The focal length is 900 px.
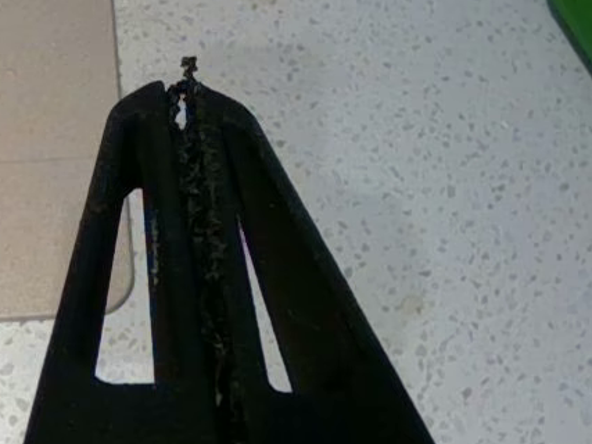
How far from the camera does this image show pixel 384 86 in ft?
1.219

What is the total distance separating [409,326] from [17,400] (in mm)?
138

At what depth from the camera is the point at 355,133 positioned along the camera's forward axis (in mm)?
361

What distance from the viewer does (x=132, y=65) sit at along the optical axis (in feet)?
1.166

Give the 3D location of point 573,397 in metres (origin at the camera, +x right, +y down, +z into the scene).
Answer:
(0.089, 0.057, 0.332)

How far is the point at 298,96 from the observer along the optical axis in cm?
36.3

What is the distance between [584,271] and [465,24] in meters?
0.111

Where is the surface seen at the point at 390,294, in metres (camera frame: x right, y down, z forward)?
(0.031, 0.025, 0.336)

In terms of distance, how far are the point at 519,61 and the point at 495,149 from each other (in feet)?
0.142

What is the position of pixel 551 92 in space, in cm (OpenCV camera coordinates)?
(9.8, -5.3, 38.3)

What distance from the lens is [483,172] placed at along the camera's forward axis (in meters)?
0.363

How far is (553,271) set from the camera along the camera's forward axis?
350 mm

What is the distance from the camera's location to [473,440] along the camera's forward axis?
31.9 centimetres

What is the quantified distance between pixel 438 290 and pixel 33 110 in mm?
164

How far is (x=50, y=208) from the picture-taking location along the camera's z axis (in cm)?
32.2

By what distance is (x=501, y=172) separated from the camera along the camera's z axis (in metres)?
0.364
